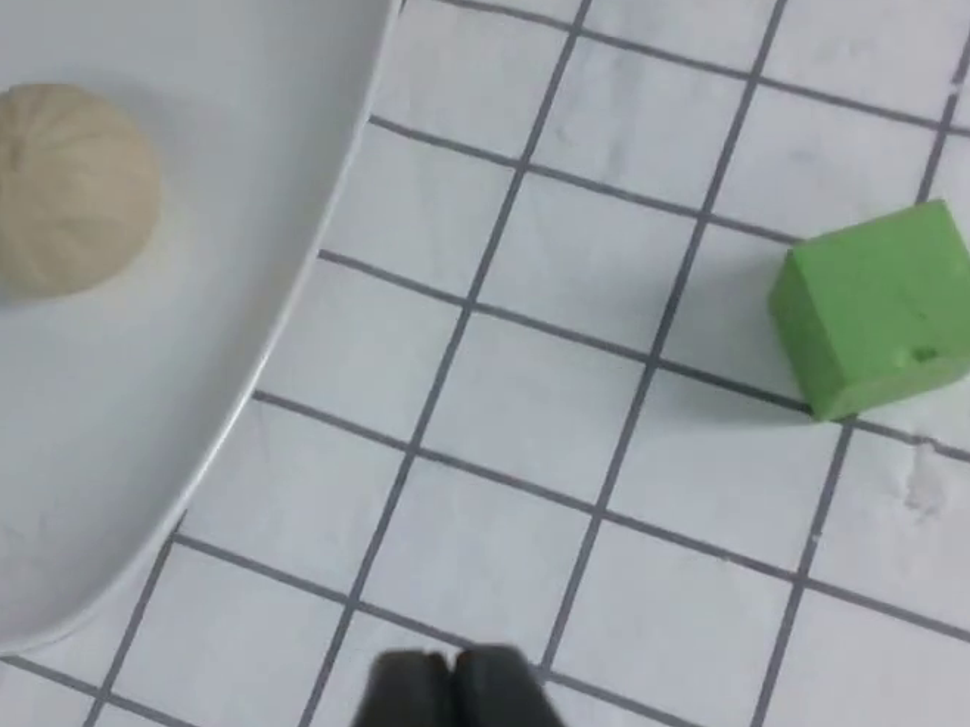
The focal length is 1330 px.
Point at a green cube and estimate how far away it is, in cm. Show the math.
Location: (883, 314)
Edges: (853, 225), (910, 396)
Size in pixels = √((910 - 853)² + (396 - 225)²) = 180 px
Physical size ≈ 4.1 cm
Distance = focal length · physical size / size in pixels = 1330 · 4.1 / 180 = 30.3 cm
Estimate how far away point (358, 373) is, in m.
0.337
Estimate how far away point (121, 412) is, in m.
0.328
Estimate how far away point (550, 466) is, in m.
0.324
